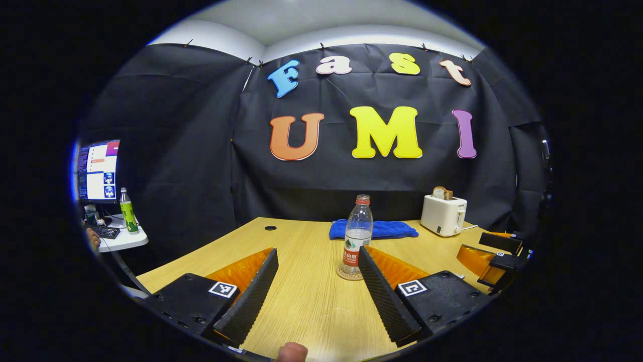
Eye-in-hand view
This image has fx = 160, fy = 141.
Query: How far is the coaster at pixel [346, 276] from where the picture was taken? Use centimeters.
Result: Around 29.6 cm.
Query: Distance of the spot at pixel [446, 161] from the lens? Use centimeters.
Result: Around 60.3 cm.
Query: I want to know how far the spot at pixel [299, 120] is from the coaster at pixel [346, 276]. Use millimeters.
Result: Around 754 mm.
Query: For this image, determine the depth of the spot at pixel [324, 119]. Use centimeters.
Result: Around 71.3 cm.
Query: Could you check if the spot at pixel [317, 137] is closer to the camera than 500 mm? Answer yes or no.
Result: No.
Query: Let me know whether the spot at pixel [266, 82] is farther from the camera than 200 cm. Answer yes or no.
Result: No.
